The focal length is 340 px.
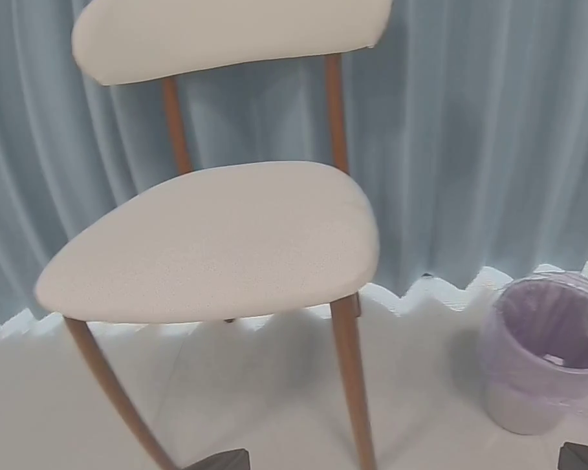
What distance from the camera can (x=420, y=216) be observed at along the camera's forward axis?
77.5 centimetres

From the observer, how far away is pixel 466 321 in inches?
29.70

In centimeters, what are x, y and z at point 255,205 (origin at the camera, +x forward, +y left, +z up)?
(44.2, 5.0, 3.8)

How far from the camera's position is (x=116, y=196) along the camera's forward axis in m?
0.743

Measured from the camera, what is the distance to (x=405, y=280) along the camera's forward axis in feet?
2.696

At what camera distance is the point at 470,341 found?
27.27 inches

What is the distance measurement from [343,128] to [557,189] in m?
0.519

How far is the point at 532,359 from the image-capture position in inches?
14.43

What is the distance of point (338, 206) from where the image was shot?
0.400m

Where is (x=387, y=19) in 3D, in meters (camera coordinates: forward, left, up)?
(0.415, -0.108, 0.299)

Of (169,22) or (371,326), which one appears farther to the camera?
(371,326)

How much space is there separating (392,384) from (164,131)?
0.717 meters

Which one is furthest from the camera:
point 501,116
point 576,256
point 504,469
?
point 576,256

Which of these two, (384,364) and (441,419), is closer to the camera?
(441,419)

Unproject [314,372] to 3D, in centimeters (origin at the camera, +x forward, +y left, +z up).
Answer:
(71.5, -3.5, -30.5)

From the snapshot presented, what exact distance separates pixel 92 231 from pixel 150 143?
0.315 m

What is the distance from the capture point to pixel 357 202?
0.406 metres

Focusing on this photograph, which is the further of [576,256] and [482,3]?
[576,256]

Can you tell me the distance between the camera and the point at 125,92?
646mm

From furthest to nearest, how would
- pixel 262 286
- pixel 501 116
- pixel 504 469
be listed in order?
pixel 501 116, pixel 504 469, pixel 262 286

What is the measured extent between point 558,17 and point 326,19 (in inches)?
19.65

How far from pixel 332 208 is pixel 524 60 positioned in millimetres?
580

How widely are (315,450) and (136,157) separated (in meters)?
0.687
